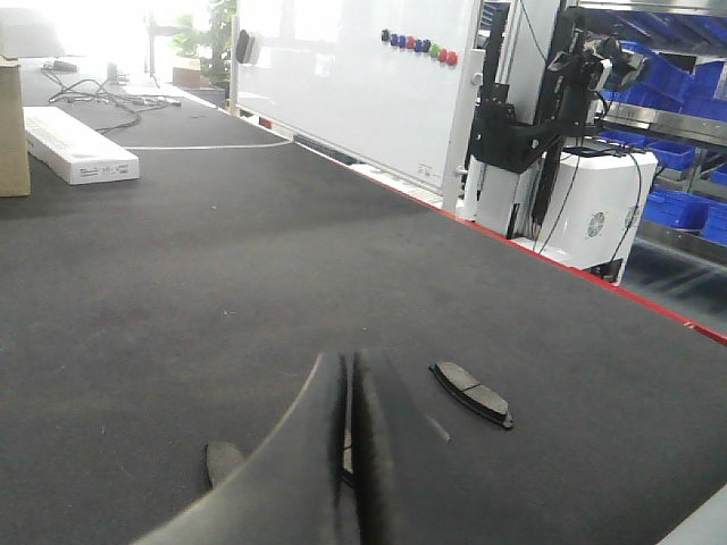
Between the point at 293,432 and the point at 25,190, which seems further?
the point at 25,190

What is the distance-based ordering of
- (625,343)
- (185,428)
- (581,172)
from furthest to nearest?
(581,172), (625,343), (185,428)

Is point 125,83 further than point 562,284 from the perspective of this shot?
Yes

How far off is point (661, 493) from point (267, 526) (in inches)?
22.66

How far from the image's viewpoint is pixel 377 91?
145.4cm

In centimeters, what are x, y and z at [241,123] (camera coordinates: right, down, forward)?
(-37.1, -42.7, 191.8)

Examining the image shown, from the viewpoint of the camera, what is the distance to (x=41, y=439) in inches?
19.15

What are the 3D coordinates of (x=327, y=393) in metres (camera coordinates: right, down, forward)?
(-0.004, 0.027, 0.105)

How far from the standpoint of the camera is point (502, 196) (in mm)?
1873

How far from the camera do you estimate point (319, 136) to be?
1704mm

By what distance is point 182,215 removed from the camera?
1036 mm

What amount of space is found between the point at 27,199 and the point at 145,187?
0.21m

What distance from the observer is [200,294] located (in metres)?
0.76

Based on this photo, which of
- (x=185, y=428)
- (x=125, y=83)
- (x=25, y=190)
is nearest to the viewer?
(x=185, y=428)

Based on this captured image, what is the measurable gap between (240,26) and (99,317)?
1.65 m

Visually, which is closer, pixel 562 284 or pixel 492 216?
pixel 562 284

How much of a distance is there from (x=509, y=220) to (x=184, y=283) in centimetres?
132.7

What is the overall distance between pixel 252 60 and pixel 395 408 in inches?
81.36

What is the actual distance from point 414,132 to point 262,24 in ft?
2.84

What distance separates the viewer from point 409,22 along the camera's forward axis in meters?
1.33

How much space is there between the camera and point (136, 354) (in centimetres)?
61.5

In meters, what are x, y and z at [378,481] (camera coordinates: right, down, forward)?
(0.004, 0.034, 0.081)

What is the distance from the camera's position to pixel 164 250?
879 mm
